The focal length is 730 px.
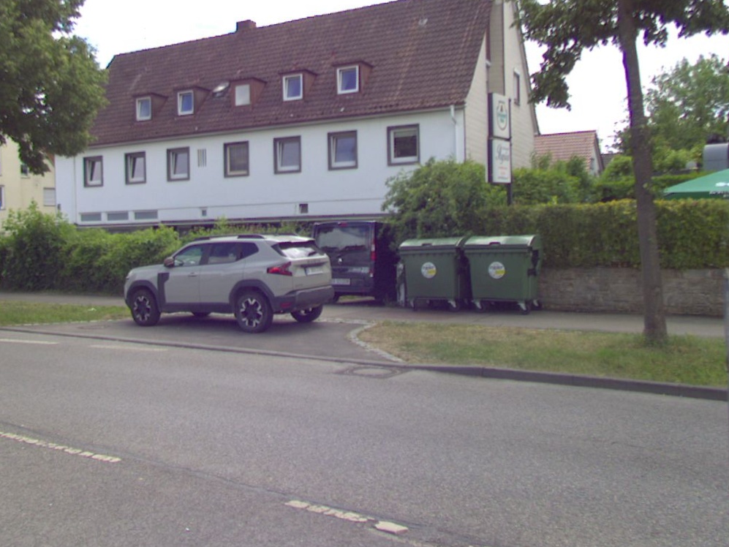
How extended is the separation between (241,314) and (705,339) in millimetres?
6824

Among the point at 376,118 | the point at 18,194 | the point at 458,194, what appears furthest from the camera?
the point at 18,194

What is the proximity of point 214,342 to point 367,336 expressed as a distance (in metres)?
2.53

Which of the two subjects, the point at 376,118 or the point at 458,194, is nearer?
the point at 458,194

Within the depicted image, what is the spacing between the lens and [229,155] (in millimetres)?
30685

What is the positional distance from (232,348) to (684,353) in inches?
233

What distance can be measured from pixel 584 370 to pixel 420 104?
63.6ft

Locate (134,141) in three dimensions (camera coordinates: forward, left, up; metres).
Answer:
(32.08, 10.53, 5.85)

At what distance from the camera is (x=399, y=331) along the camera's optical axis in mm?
12561

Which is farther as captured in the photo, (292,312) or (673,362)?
(292,312)

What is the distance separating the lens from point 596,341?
10.5m

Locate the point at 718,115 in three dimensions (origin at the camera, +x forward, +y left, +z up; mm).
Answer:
(54199, -24187, 10734)

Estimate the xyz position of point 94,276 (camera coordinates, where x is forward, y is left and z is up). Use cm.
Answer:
(2094, 804, -10)

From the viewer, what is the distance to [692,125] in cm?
4834

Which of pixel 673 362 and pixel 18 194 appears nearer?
pixel 673 362

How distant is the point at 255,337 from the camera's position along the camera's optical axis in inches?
468

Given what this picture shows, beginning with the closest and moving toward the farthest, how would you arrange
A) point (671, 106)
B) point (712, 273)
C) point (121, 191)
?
point (712, 273)
point (121, 191)
point (671, 106)

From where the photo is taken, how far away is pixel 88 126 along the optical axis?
17.5m

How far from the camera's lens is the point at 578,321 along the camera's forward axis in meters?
13.2

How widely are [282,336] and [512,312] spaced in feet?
15.8

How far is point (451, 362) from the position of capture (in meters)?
9.62

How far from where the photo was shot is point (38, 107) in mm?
17003

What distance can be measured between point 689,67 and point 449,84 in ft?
130
